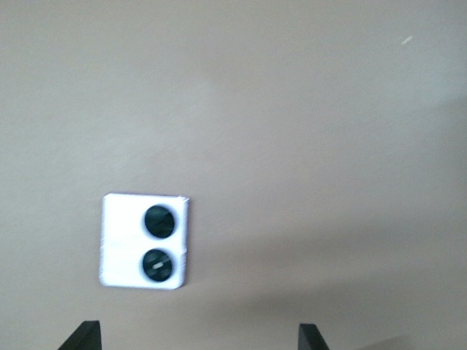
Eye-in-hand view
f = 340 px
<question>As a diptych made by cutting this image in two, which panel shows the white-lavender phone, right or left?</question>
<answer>left</answer>
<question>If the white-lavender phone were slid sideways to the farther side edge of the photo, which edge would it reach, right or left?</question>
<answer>right</answer>
